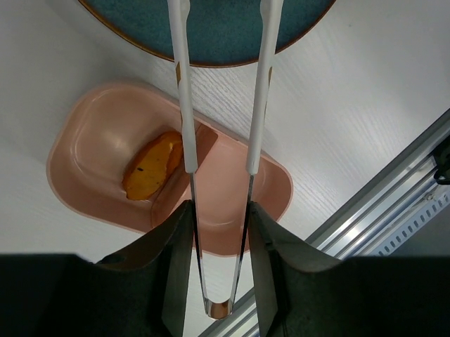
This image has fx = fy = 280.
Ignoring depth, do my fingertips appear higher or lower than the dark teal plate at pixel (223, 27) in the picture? lower
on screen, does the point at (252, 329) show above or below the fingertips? below
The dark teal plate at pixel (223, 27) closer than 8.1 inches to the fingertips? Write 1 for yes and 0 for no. 1
